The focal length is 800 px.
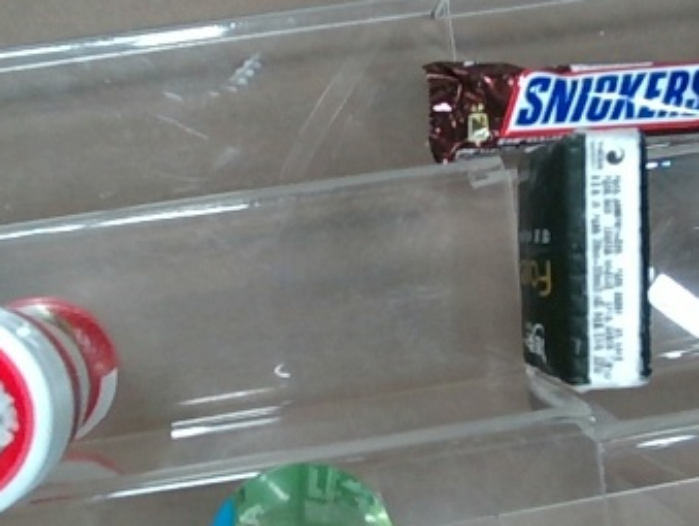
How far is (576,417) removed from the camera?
9.03 inches

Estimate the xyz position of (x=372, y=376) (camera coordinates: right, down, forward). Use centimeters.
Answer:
(1.0, 5.2, 36.4)

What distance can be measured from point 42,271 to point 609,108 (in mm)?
254

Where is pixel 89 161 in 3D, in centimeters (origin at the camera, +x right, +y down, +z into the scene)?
(-11.6, -4.5, 35.9)

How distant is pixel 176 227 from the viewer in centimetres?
36.0

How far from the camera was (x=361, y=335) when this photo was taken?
14.33 inches

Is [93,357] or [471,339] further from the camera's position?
[471,339]

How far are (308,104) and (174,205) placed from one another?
0.249ft

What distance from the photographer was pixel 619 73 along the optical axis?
0.33 meters

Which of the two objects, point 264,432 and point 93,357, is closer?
point 93,357

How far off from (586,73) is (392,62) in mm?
89

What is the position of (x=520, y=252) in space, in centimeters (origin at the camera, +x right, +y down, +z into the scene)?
(5.8, -0.3, 26.8)

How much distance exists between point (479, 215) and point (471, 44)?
79 millimetres

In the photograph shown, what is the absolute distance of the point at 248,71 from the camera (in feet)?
1.20

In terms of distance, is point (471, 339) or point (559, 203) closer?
point (559, 203)

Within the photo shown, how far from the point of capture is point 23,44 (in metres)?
0.36

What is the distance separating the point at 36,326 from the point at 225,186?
0.16 metres

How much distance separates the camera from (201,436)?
355 millimetres

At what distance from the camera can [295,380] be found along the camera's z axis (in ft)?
1.19

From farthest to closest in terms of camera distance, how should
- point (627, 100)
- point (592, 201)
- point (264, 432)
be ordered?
point (264, 432)
point (627, 100)
point (592, 201)

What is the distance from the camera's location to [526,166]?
10.36 inches

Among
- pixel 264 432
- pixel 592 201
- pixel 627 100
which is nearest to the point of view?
pixel 592 201

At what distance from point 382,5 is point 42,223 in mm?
182
